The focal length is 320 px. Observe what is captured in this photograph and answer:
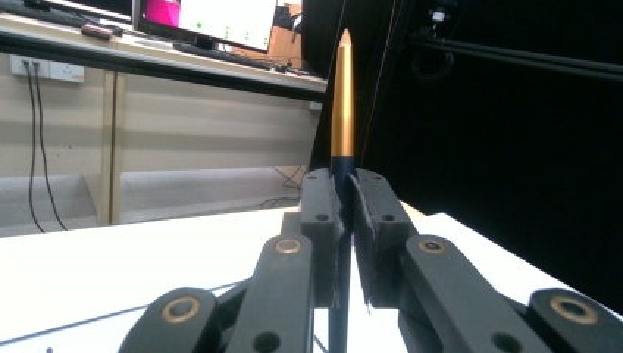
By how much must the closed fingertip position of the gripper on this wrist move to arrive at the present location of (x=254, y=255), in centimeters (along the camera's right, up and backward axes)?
(-6.6, -7.0, -19.9)

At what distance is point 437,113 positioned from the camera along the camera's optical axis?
1.29m

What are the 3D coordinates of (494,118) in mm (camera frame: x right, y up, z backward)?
(638, 203, -1109)

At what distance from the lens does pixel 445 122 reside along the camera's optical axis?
1.26 meters

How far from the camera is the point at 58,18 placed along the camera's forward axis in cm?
112.5

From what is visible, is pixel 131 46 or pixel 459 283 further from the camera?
pixel 131 46

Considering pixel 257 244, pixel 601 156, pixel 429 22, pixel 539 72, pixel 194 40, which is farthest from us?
pixel 194 40

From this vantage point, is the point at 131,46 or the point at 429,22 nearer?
the point at 131,46

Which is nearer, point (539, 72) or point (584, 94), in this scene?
point (584, 94)

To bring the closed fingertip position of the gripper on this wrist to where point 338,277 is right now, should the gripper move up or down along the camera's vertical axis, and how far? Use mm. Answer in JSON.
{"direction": "down", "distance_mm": 21}

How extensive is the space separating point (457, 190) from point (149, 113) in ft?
4.12

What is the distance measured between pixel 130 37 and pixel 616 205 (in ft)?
5.69

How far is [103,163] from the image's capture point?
1239 millimetres

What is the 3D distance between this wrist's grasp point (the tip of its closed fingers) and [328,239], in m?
0.04

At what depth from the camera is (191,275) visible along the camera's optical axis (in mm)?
264

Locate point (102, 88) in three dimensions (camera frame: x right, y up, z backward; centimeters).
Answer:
(-74.6, 31.1, -112.4)

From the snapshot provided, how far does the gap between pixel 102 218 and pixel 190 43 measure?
0.94 metres

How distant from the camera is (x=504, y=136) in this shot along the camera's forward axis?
1082 mm

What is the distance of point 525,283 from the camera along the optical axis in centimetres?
39.0

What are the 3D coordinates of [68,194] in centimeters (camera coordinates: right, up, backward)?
(-110.5, -8.4, -143.2)

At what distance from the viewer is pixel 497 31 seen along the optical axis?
1107mm

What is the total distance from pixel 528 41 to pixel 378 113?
1.916 feet

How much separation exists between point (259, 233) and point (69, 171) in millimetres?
1143

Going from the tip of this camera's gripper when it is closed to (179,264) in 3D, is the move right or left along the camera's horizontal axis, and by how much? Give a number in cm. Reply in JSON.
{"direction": "left", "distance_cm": 12.4}

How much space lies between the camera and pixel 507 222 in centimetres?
107.8

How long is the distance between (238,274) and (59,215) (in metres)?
1.44

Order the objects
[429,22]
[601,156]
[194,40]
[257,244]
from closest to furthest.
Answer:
[257,244], [601,156], [429,22], [194,40]
